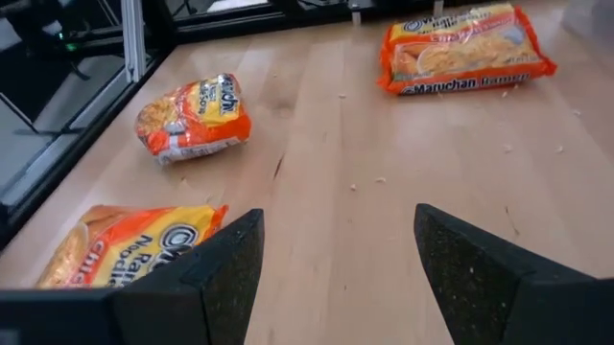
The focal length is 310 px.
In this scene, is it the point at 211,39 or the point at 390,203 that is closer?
the point at 390,203

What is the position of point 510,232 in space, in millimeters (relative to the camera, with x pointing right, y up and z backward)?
(124, -36, -189)

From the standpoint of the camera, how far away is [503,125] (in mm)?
251

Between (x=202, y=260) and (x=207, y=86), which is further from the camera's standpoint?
(x=207, y=86)

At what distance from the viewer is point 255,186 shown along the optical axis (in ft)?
0.838

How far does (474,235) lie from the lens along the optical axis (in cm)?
8.1

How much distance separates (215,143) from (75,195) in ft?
0.487

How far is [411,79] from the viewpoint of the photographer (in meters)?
0.292

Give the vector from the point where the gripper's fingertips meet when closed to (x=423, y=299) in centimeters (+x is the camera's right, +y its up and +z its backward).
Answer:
(5.4, -5.2, -6.3)

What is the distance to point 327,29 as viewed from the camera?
43.4 cm

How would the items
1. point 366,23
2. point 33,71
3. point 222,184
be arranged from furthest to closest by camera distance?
1. point 33,71
2. point 366,23
3. point 222,184

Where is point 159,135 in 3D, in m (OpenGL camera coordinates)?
(-0.129, 0.032, -0.273)

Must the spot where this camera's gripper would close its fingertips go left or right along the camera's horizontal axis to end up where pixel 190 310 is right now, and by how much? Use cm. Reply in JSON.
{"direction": "left", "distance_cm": 3.2}

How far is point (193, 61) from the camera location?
17.53 inches

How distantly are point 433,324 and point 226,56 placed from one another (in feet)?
1.336

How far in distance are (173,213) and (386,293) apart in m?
0.142

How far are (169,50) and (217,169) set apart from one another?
1.033ft

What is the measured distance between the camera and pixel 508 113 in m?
0.259

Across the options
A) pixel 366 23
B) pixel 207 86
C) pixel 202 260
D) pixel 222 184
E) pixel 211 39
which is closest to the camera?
pixel 202 260

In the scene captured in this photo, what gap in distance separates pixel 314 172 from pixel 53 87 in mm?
2713

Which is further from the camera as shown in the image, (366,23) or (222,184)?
(366,23)

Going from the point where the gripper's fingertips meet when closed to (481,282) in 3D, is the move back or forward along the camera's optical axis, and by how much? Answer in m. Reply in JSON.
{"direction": "back", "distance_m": 0.038}

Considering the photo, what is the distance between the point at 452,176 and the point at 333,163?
0.090 metres

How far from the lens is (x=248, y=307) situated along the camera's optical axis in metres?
0.092

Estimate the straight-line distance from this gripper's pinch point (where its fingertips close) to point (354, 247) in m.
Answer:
0.099

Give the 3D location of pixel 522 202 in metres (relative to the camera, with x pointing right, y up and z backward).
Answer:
(0.139, -0.020, -0.201)

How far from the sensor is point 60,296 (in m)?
0.036
